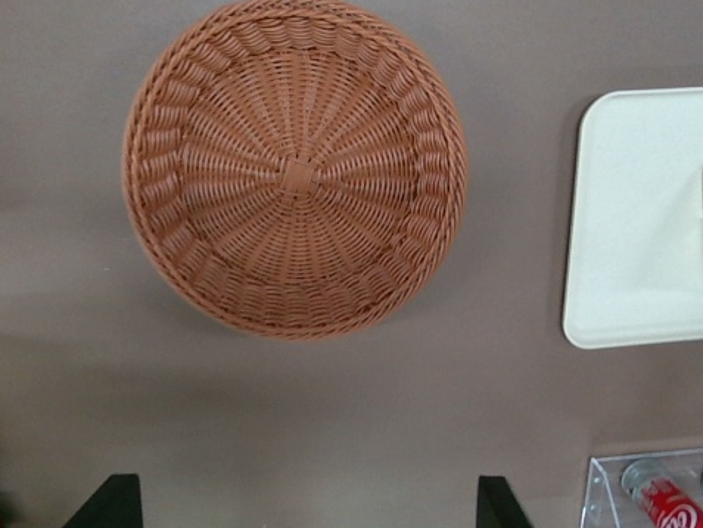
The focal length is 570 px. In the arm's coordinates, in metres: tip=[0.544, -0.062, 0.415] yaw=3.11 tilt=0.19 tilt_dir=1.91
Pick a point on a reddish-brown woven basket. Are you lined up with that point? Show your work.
Reddish-brown woven basket: at (295, 164)
Where the gripper would land: (310, 213)
Offset right in the image: about -0.011 m
Offset up in the image: about 0.047 m
Image right, in the arm's axes = (cos(yaw), sin(yaw)) = (cos(3.11), sin(3.11)) = (-1.000, 0.032)
Image up, in the arm's axes = (-sin(yaw), cos(yaw)) = (-0.032, -1.000)
Move = offset right * image right + offset up * image up = -0.011 * (-1.000, 0.032) + 0.047 * (-0.032, -1.000) = (0.009, -0.047) m
Target = tip + move = (0.544, -0.062) + (0.009, -0.047) = (0.553, -0.109) m
Distance to move = sqrt(0.009^2 + (-0.047)^2) = 0.048 m
Lined up (within 0.02 m)? 0.048 >= 0.02, so no
